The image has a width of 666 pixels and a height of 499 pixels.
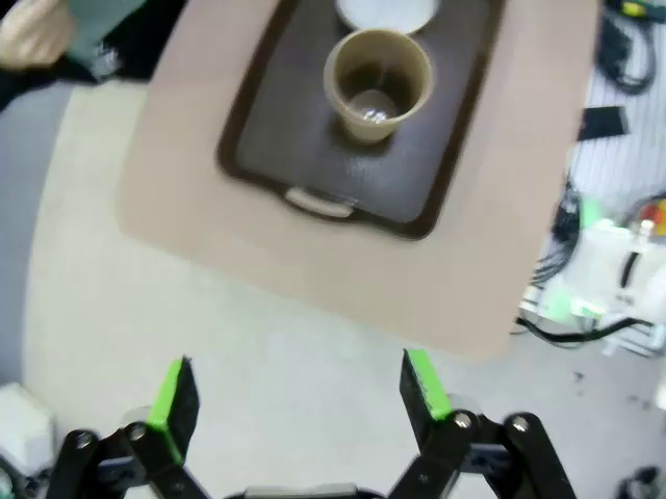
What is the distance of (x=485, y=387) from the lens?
54.13 inches

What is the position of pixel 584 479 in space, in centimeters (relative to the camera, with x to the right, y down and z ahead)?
(135.8, 116.6, 139.0)

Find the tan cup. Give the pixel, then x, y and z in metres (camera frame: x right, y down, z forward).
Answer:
[377,84], at (0.064, -0.212, 0.428)

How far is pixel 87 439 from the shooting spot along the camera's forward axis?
3.27 inches

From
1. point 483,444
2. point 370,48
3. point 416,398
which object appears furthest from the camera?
point 370,48

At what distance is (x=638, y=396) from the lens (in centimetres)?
130.8

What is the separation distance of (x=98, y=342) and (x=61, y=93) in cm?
118.7

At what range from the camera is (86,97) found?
134.0cm

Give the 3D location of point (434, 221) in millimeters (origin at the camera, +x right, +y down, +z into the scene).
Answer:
(129, -42, 432)

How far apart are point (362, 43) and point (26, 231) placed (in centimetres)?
188.4

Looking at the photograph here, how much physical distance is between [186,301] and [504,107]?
1.316 meters

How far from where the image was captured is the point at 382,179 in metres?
0.456

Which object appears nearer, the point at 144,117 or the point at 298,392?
the point at 144,117

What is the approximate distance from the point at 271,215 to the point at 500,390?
1.333m

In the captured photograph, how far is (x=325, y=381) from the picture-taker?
1.424m

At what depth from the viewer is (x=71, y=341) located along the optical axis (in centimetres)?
148.2

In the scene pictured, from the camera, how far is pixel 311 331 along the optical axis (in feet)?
4.607

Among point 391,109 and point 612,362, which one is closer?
point 391,109
